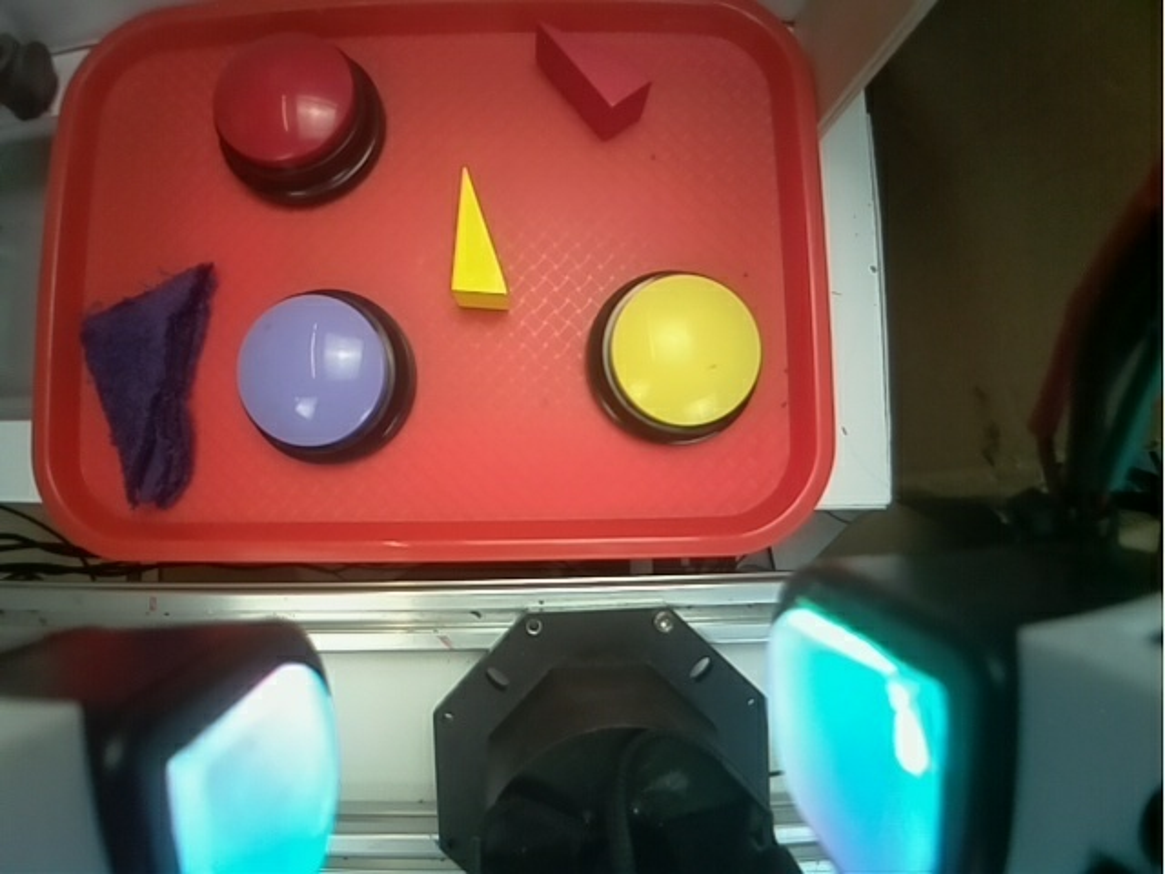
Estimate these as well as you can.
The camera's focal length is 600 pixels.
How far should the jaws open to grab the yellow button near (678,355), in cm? 7.4 cm
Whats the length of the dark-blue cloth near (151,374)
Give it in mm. 105 mm
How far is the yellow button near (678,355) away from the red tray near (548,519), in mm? 103 mm
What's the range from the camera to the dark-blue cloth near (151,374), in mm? 294 mm
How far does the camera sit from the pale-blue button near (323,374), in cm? 27.5 cm
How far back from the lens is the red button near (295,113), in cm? 27.8 cm
